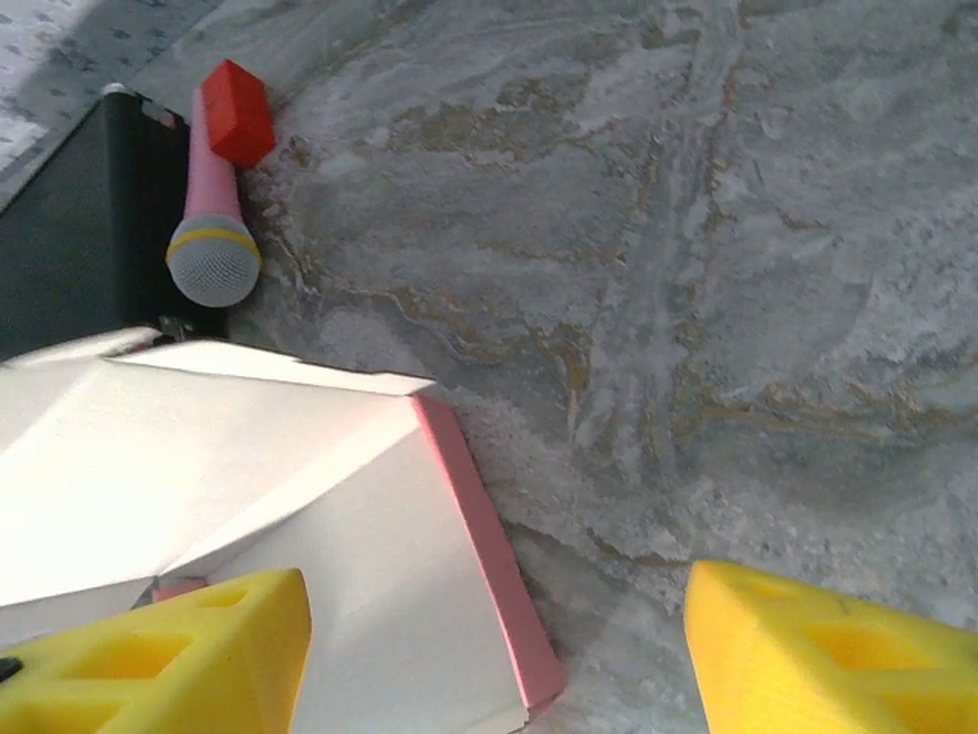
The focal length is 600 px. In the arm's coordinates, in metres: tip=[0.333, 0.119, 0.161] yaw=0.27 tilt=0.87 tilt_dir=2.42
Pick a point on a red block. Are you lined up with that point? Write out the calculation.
Red block: pixel (237, 110)
Spot straight below the gripper: (718, 548)
Gap right in the picture ≈ -0.253 m
Gap up in the picture ≈ 0.267 m
Picture right, in the arm's axes = (cos(yaw), sin(yaw)) = (cos(0.27), sin(0.27)) = (0.964, 0.267)
Picture up, in the arm's axes = (-sin(yaw), cos(yaw)) = (-0.267, 0.964)
Move = gap right × picture right + gap up × picture up = -0.253 × (0.964, 0.267) + 0.267 × (-0.267, 0.964) = (-0.315, 0.190) m
New position = tip + move = (0.333, 0.119) + (-0.315, 0.190) = (0.018, 0.309) m
Length of the move = √((-0.315)² + 0.190²) = 0.368 m
Lined up (within 0.02 m)? 0.368 ≥ 0.02, so no
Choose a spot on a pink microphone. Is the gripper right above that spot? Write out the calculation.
Pink microphone: pixel (214, 230)
Spot straight below the gripper: (718, 548)
Gap right in the picture ≈ -0.250 m
Gap up in the picture ≈ 0.178 m
Picture right, in the arm's axes = (cos(yaw), sin(yaw)) = (cos(0.27), sin(0.27)) = (0.964, 0.267)
Picture up, in the arm's axes = (-sin(yaw), cos(yaw)) = (-0.267, 0.964)
Move = gap right × picture right + gap up × picture up = -0.250 × (0.964, 0.267) + 0.178 × (-0.267, 0.964) = (-0.289, 0.105) m
New position = tip + move = (0.333, 0.119) + (-0.289, 0.105) = (0.044, 0.224) m
Length of the move = √((-0.289)² + 0.105²) = 0.307 m
Lined up (within 0.02 m)? 0.307 ≥ 0.02, so no
